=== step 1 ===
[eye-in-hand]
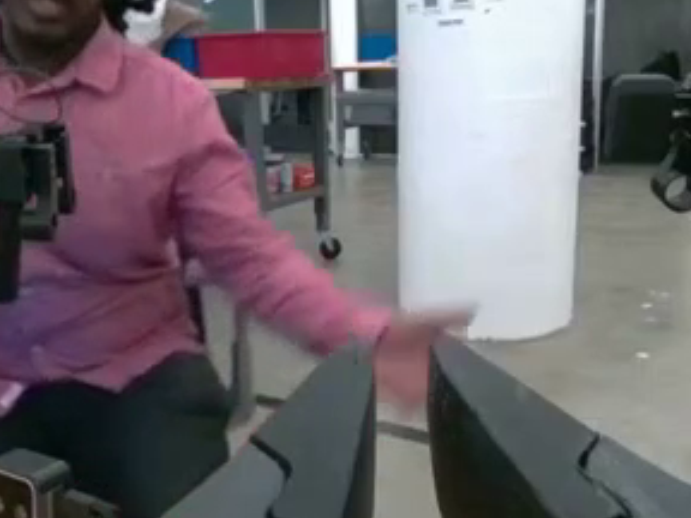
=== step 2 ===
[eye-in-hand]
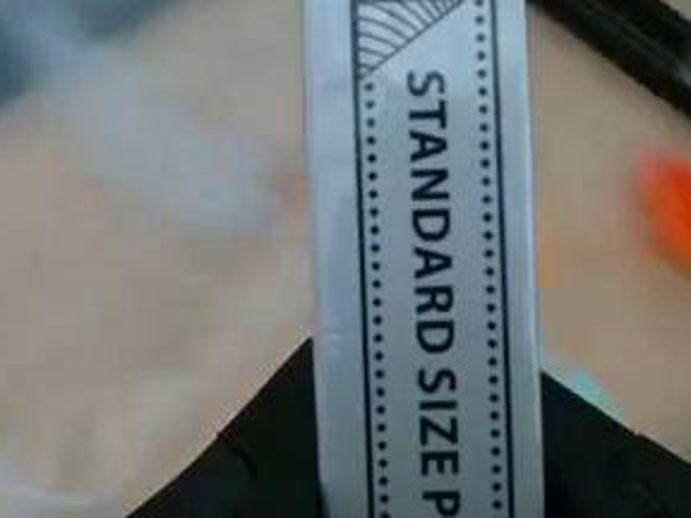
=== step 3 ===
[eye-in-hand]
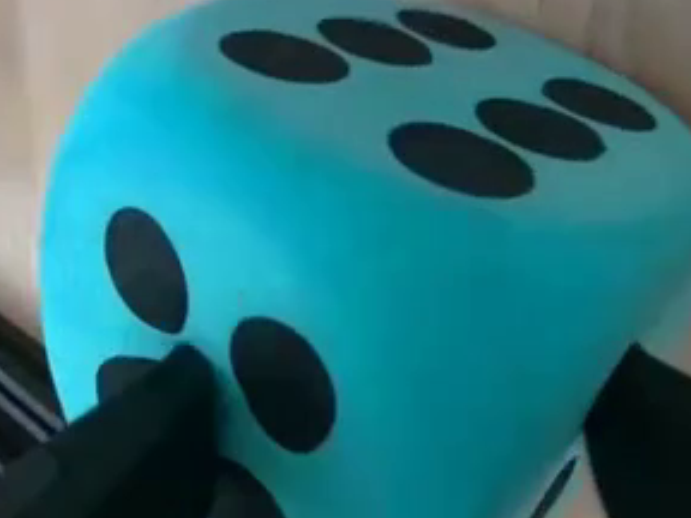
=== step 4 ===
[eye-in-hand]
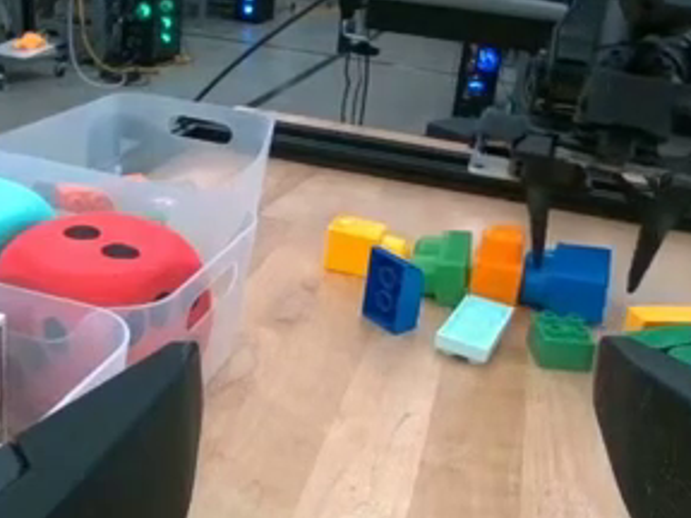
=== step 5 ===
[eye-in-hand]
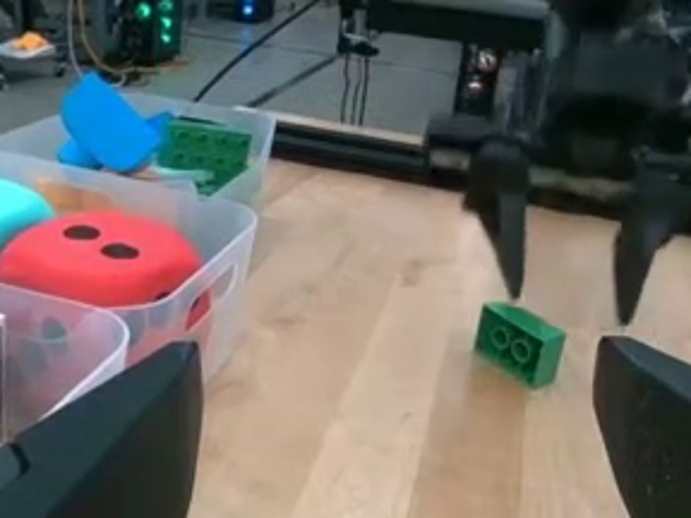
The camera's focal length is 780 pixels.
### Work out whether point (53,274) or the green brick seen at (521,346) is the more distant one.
The green brick seen at (521,346).

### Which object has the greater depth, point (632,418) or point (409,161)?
Point (409,161).

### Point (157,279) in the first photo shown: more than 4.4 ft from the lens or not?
No.

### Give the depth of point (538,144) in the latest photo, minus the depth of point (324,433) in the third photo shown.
1.1 ft.

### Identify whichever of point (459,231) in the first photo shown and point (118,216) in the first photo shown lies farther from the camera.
Point (459,231) in the first photo shown.

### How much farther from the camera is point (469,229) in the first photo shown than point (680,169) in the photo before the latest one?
5.6 ft.

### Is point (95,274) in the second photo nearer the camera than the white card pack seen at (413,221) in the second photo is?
No.

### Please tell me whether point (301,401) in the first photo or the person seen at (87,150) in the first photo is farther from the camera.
The person seen at (87,150) in the first photo.

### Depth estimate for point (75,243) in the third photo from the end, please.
0.3 ft.

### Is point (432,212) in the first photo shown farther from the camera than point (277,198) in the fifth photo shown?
Yes.

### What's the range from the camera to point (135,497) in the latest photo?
0.3 ft.

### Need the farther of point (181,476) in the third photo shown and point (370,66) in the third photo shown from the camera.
Point (370,66) in the third photo shown.

